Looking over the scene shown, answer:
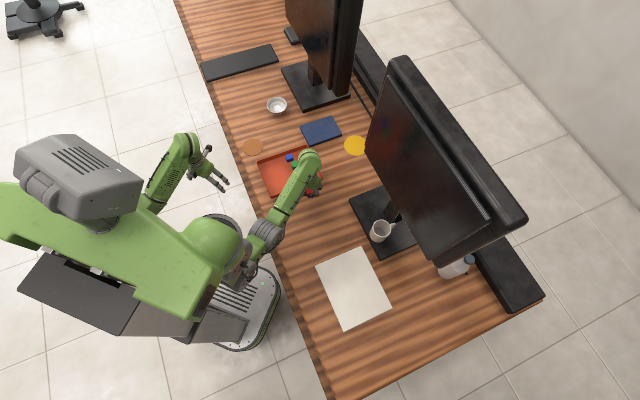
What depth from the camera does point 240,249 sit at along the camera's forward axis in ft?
2.298

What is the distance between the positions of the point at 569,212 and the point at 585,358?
983mm

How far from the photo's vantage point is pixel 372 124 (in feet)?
3.602

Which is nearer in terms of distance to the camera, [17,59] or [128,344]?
[128,344]

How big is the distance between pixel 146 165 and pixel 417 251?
2.033m

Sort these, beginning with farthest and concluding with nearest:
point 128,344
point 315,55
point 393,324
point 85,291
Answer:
point 128,344 → point 315,55 → point 393,324 → point 85,291

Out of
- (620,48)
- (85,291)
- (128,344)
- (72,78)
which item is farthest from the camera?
(72,78)

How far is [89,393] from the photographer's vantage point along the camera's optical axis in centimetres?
173.5

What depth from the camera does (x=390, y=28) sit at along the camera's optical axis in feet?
9.931

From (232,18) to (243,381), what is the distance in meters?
2.151

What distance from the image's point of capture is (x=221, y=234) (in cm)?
65.4

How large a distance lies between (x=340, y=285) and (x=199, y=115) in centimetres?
194.4

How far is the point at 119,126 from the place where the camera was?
8.063ft

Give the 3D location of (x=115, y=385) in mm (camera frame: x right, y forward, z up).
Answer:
(-1151, 1754, -1044)

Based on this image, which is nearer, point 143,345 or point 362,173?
point 362,173

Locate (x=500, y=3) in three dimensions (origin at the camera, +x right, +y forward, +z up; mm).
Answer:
(1577, 2723, 1717)

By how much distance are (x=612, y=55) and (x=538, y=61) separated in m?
0.535

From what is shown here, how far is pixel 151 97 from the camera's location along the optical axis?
2585mm

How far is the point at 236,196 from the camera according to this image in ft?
7.381

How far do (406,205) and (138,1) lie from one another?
3.477 metres

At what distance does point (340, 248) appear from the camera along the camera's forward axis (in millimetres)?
1341

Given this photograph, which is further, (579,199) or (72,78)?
(72,78)

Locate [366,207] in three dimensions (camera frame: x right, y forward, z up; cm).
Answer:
(20.7, 139.0, -3.3)
